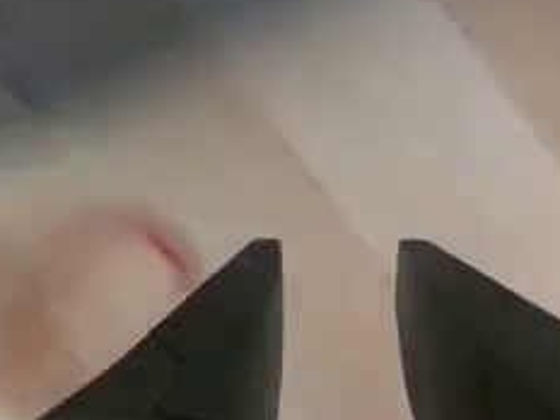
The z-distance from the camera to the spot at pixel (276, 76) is 0.170 m.
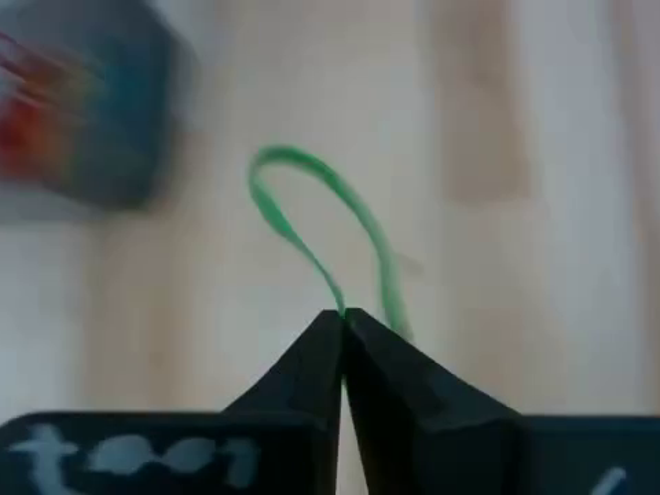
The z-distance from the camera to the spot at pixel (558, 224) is 0.182 m.
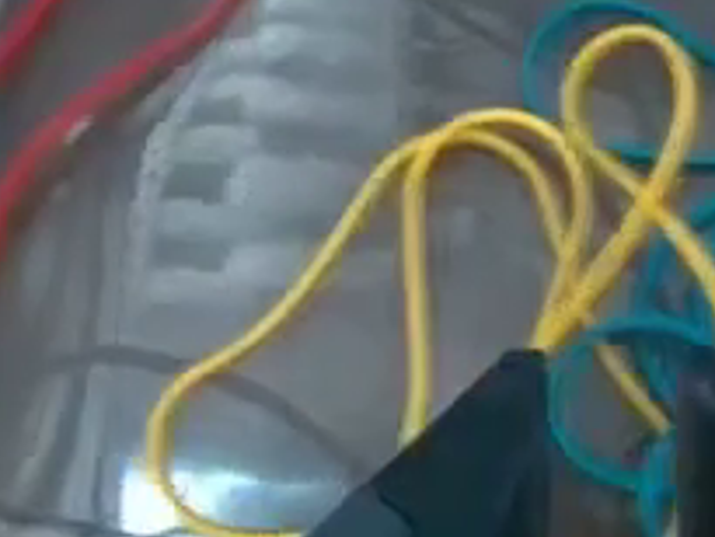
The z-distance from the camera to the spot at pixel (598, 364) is 0.174 m.
